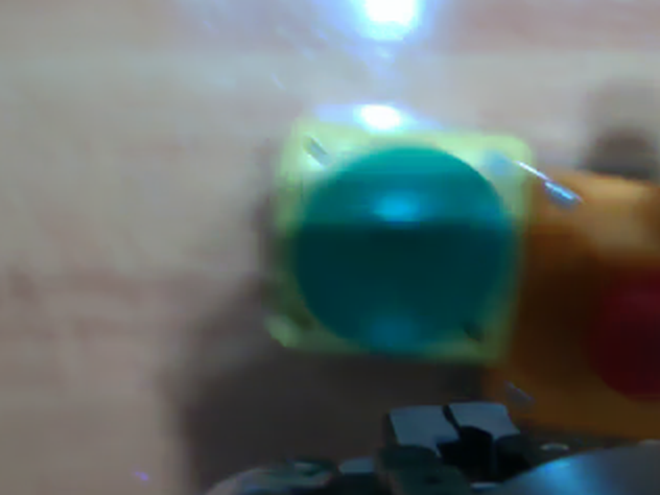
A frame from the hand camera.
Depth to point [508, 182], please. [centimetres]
27.8 cm
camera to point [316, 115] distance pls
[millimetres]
341 mm
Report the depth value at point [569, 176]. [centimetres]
28.5 cm
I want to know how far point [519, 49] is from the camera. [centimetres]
33.7 cm
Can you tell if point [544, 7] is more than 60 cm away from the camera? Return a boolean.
false
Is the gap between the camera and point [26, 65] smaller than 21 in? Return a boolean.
true
